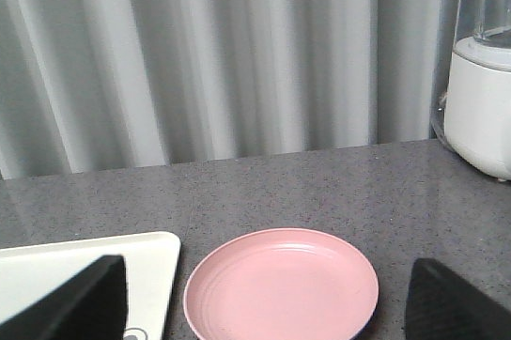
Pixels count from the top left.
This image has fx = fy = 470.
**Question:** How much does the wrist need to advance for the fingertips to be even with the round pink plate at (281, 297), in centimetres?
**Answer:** 30.9

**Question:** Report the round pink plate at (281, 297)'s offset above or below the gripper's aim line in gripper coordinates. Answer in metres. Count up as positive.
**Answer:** -0.224

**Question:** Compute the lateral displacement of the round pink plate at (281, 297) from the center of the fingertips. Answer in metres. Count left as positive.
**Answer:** -0.014

